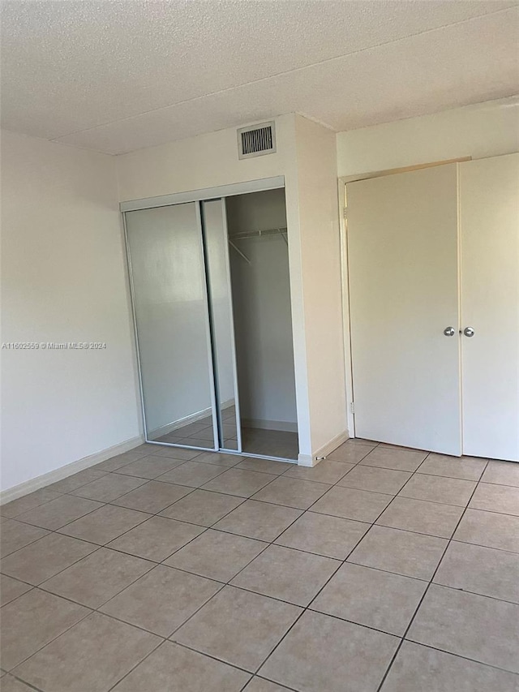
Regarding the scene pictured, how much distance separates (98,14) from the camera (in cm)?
215

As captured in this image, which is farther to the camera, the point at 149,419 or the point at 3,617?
the point at 149,419

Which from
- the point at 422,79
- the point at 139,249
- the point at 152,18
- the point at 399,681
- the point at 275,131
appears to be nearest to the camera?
the point at 399,681

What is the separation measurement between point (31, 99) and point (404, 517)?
332 centimetres

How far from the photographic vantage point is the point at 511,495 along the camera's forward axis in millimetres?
3211

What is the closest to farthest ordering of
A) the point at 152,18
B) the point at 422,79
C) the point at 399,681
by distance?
the point at 399,681 → the point at 152,18 → the point at 422,79

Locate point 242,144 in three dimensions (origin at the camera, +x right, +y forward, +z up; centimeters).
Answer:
(-12, 378, 149)

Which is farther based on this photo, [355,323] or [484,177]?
[355,323]

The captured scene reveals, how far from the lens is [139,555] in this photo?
2.78 meters

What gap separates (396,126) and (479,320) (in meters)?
1.60

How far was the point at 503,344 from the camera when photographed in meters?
3.62

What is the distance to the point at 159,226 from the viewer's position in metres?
4.38

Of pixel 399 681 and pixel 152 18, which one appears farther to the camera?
pixel 152 18

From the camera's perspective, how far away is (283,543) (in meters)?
2.79

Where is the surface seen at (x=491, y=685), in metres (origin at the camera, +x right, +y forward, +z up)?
(0.80, 1.77, -1.17)

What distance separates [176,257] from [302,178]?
4.27 feet

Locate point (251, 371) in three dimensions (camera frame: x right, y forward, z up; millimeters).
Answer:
(-75, 4988, -253)

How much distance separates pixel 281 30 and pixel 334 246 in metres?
2.01

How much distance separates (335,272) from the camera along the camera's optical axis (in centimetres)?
424

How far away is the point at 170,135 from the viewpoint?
156 inches

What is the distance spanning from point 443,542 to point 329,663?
1066 mm

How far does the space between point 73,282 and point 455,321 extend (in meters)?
2.95

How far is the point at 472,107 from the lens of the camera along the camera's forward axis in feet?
11.9
